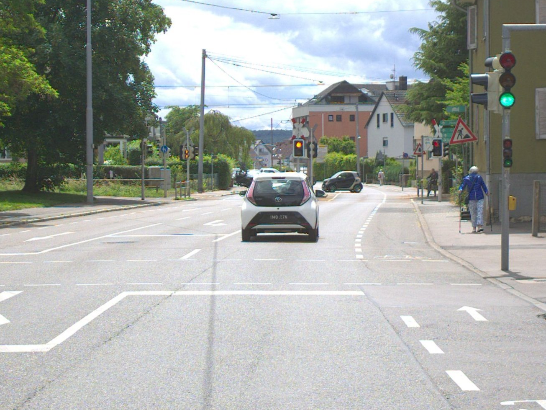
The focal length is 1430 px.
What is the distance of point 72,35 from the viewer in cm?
6401

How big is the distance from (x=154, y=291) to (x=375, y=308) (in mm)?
3582

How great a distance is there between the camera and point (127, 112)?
2621 inches

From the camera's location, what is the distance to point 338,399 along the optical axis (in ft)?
32.4

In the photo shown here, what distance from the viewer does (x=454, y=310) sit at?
16.4 m

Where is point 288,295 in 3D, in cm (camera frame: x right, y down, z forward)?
(19, 114, 1819)

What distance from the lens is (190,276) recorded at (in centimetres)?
2141

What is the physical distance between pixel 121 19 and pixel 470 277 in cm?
4852

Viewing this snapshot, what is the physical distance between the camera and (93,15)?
7108cm

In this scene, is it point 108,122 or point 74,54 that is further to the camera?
point 108,122

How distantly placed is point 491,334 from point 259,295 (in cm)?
485

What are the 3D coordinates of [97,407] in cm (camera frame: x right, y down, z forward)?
(-118, 135, 965)

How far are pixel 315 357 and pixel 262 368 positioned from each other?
0.84 metres

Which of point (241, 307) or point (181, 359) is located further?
point (241, 307)

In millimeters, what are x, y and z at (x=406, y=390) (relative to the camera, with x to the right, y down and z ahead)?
(948, 1300, 10186)

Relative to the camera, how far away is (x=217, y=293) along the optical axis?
734 inches

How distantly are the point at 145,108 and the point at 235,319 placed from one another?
52478 millimetres

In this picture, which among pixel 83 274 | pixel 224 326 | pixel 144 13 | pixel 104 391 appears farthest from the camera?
pixel 144 13

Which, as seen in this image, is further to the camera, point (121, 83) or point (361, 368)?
point (121, 83)

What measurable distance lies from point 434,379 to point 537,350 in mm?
2069

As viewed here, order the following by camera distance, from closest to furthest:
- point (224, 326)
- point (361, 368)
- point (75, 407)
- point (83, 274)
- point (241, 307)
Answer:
point (75, 407)
point (361, 368)
point (224, 326)
point (241, 307)
point (83, 274)

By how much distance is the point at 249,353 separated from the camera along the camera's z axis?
12460mm

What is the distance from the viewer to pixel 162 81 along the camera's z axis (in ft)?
243
